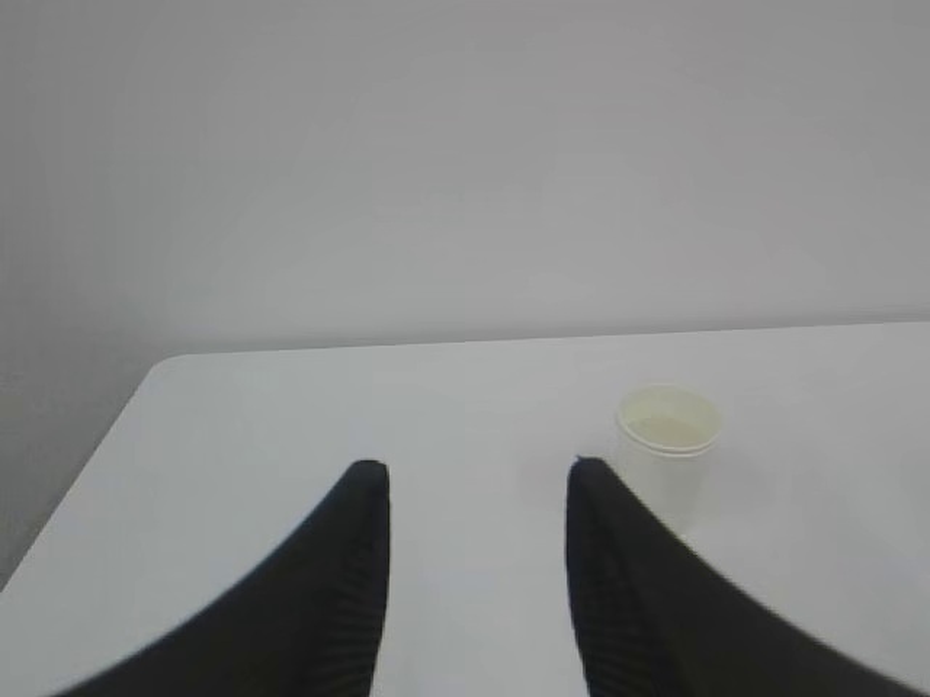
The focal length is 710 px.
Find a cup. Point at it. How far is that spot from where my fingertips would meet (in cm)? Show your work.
Where the fingertips would meet: pixel (478, 513), depth ≈ 12.0 cm
Cup: pixel (670, 424), depth ≈ 51.7 cm
Forward = object depth - fingertip depth = 51.7 - 12.0 = 39.7 cm
Right of the fingertips ≈ 14.6 cm
Down from the fingertips ≈ 4.0 cm
Distance = √(forward² + right² + down²) = √(39.7² + 14.6² + 4.0²) = 42.5 cm
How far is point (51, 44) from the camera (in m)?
0.579
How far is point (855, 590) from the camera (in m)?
0.450
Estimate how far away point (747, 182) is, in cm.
66.3
